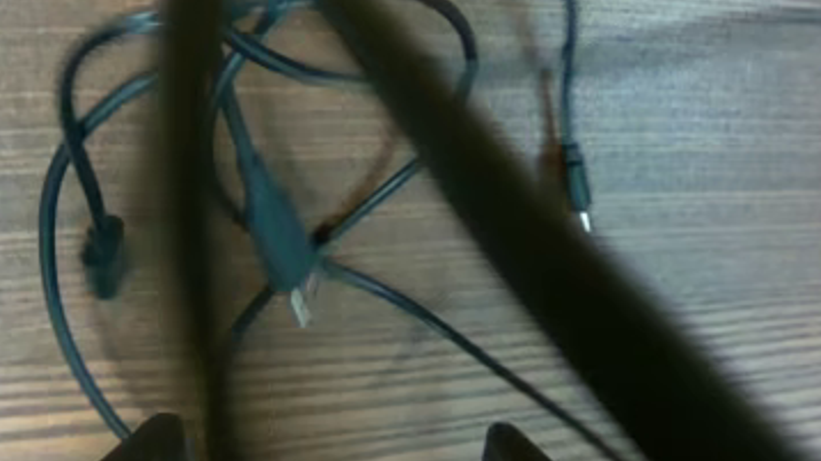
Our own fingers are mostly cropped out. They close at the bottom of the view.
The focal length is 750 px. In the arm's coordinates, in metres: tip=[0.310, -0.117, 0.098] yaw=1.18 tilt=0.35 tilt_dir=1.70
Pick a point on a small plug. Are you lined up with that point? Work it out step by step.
Small plug: at (104, 251)
Spot straight below the gripper: (210, 204)
Offset right in the image: about -0.027 m
Offset up in the image: about -0.010 m
Image right, in the arm's axes = (cos(yaw), sin(yaw)) = (cos(1.18), sin(1.18)) = (0.381, 0.925)
Image up, in the arm's axes = (-sin(yaw), cos(yaw)) = (-0.925, 0.381)
Move = offset right * image right + offset up * image up = -0.027 * (0.381, 0.925) + (-0.010) * (-0.925, 0.381) = (-0.001, -0.029) m
Target = tip + move = (0.310, -0.117) + (-0.001, -0.029) = (0.309, -0.146) m
Length of the move = sqrt((-0.001)^2 + (-0.029)^2) = 0.029 m
Lined up (within 0.02 m)? 0.029 >= 0.02, so no
